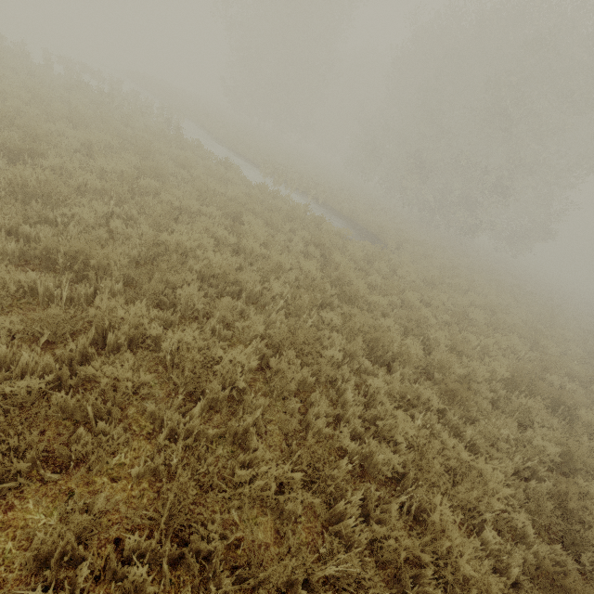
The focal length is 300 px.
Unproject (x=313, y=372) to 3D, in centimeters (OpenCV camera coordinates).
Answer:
(25, 116, 455)

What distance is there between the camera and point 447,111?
2345 cm

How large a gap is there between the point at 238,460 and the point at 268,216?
24.8 feet

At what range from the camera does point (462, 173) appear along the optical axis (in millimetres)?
23547

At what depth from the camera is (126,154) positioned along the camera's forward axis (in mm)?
8133

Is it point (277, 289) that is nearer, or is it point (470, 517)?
point (470, 517)

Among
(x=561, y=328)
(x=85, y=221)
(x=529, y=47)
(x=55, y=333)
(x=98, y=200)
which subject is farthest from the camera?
(x=529, y=47)

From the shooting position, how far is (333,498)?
3.34 meters

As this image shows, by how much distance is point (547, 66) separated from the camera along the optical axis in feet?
64.4

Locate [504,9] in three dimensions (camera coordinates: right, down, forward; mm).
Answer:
(14449, -20009, 20688)

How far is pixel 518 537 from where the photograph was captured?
3893 millimetres

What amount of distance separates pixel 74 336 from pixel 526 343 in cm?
1312

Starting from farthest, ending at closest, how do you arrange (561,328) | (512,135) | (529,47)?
(512,135) → (529,47) → (561,328)

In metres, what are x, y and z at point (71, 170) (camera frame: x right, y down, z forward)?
(-4.66, -2.62, 6.14)

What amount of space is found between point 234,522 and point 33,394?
2.22m

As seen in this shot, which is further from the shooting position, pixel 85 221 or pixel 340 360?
pixel 85 221

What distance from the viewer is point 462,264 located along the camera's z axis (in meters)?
18.6

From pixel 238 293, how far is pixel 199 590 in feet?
13.8

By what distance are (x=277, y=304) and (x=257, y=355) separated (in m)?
1.83

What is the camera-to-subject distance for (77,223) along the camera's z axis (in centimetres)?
517

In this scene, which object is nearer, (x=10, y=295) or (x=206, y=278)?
(x=10, y=295)

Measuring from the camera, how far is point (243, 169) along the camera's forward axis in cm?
1675

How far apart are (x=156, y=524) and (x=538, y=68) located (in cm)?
3003
